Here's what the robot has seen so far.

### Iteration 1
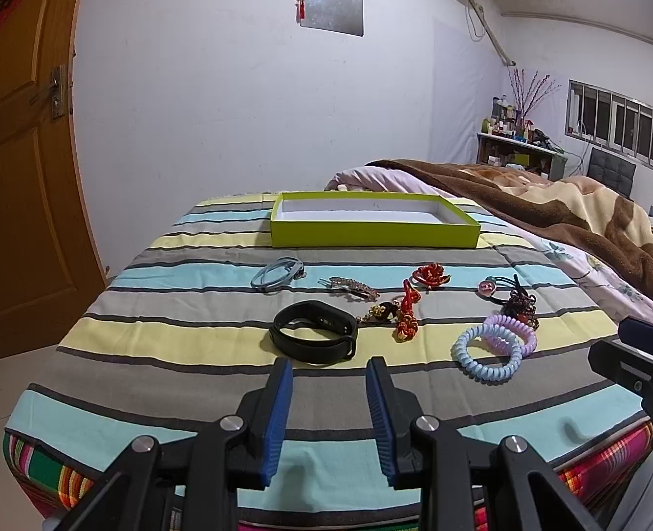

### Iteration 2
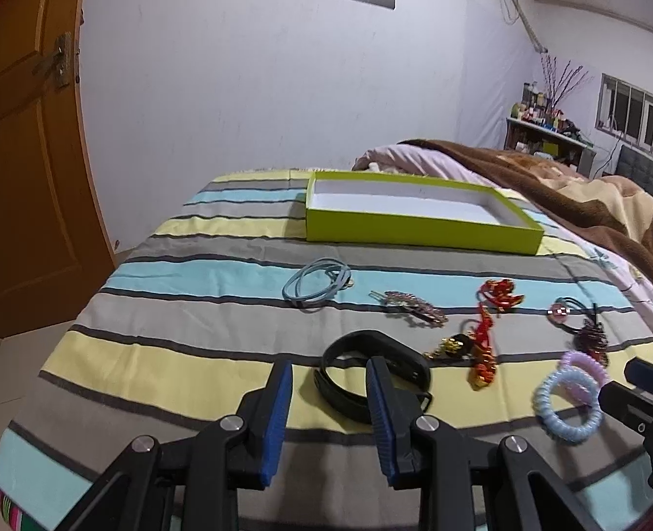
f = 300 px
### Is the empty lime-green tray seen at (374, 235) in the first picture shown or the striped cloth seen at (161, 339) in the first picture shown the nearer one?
The striped cloth

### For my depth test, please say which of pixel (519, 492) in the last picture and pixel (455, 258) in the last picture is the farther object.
Pixel (455, 258) in the last picture

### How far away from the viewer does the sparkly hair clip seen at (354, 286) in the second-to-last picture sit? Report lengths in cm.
28.4cm

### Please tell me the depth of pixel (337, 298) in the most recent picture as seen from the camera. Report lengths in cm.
22.7cm

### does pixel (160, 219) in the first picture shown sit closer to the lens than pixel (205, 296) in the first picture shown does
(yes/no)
No

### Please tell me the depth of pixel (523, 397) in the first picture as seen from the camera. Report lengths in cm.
16.2cm

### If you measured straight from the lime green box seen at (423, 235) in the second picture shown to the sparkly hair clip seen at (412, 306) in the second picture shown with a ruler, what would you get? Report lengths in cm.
10.1cm

